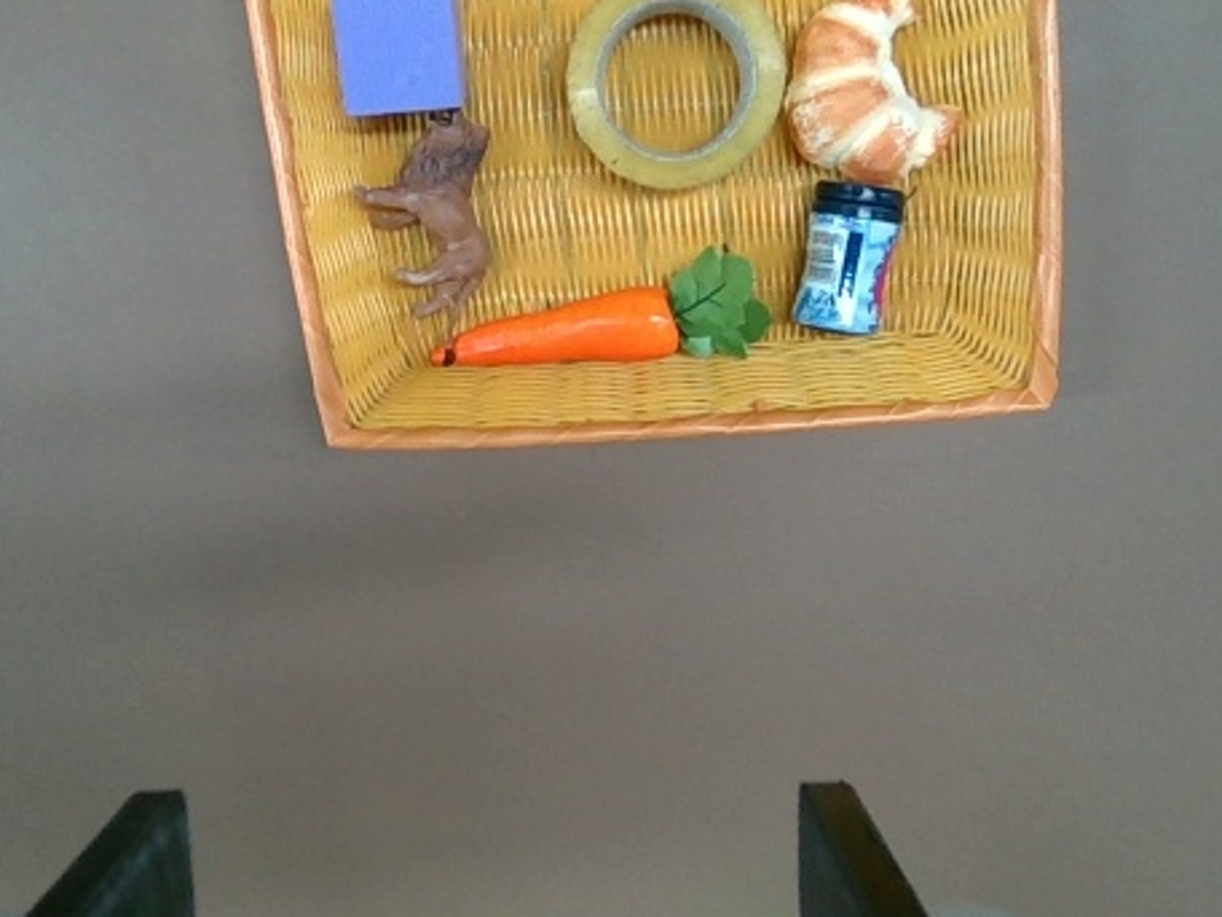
Scanning the image like a line of Arabic text, which would you come to first, the croissant toy at (856, 119) or the purple block at (395, 30)? The croissant toy
Does the small can at (856, 218) lie within pixel columns width / 2 to width? Yes
Would sliding the purple block at (395, 30) leftward in the image start closing the horizontal gap to the croissant toy at (856, 119)? No
If a level laser beam moves upward across the image from its bottom, which of the croissant toy at (856, 119) or the carrot toy at (706, 312) does it cross first? The carrot toy
